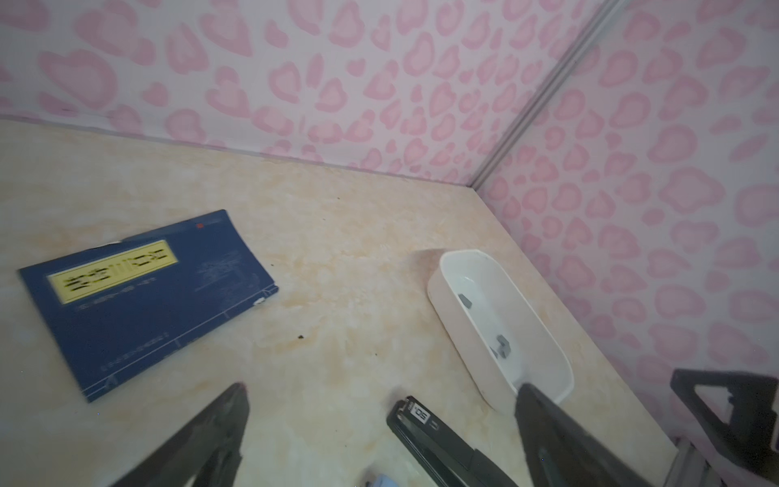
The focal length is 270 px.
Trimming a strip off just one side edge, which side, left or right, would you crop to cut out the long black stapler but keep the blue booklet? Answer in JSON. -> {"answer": "right"}
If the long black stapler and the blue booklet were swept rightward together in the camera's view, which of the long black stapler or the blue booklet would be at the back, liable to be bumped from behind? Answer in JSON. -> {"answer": "the blue booklet"}
